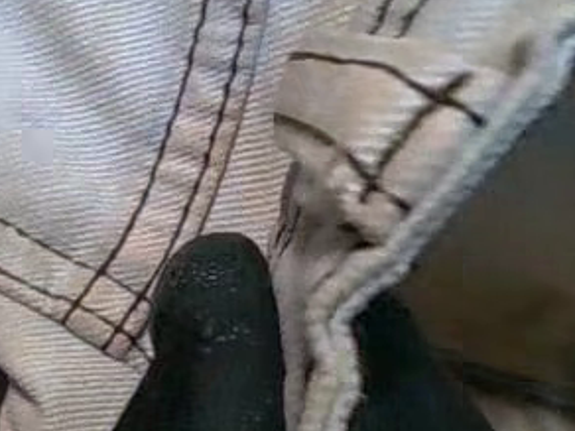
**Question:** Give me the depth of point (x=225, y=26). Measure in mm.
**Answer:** 109 mm or so.

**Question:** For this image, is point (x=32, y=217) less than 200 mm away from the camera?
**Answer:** Yes

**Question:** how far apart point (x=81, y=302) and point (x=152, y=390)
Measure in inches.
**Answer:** 1.9 in

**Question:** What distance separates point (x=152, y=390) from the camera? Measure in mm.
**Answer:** Maybe 68 mm.

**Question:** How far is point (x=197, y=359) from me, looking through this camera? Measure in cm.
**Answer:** Looks like 6.6 cm.

